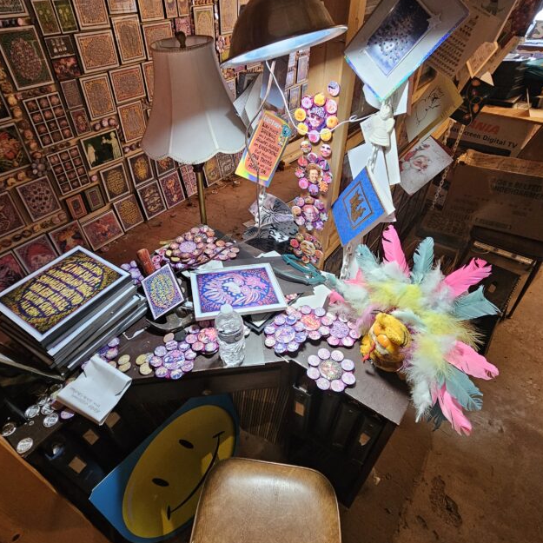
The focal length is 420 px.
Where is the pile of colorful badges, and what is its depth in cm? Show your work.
Position in the image: (195, 249)
Edges: (152, 256), (235, 244)
Apparent size = sqrt((235 - 152)^2 + (256 - 244)^2) = 84 px
Actual size: about 25.1 cm
Distance from the camera = focal length * actual size / apparent size = 420 * 25.1 / 84 = 125.5 cm
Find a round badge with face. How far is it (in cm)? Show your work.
Position in the image: (168, 471)
Edges: (116, 528), (231, 401)
Apparent size = sqrt((231 - 116)^2 + (528 - 401)^2) = 171 px
Actual size: about 48.1 cm
Distance from the camera = focal length * actual size / apparent size = 420 * 48.1 / 171 = 118.1 cm
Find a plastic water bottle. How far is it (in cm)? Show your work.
Position in the image: (230, 336)
Edges: (226, 305), (234, 365)
Apparent size = sqrt((234 - 226)^2 + (365 - 305)^2) = 61 px
Actual size: about 14.1 cm
Distance from the camera = focal length * actual size / apparent size = 420 * 14.1 / 61 = 97.1 cm
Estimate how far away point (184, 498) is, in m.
1.23
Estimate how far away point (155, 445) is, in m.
1.14
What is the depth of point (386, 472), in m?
1.41
